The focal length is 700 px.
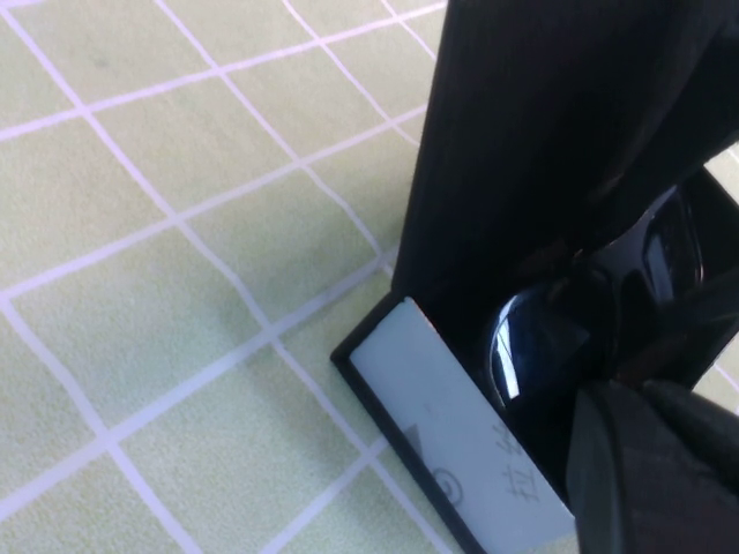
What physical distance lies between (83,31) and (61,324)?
0.098 metres

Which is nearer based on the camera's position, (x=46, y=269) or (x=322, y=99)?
(x=46, y=269)

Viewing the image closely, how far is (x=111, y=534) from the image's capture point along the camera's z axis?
5.57 inches

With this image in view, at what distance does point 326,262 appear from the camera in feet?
0.659

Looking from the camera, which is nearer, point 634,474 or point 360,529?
point 634,474

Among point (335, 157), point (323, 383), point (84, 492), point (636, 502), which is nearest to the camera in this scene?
point (636, 502)

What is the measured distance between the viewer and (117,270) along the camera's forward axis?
0.169m

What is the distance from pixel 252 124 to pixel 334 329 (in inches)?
2.86

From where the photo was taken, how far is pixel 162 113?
203mm

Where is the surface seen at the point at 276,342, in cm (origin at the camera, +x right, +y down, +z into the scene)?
(-2.3, 1.4, 18.0)

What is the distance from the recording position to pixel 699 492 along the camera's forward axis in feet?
0.250

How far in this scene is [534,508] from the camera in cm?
16.4

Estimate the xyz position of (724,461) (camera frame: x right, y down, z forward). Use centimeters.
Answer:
(4.3, 2.1, 8.3)

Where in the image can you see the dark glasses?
(543, 346)

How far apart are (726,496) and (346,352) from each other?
117 millimetres

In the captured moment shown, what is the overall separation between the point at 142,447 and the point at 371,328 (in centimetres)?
6.0

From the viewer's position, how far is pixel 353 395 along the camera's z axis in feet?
0.602

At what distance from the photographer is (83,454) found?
146 mm
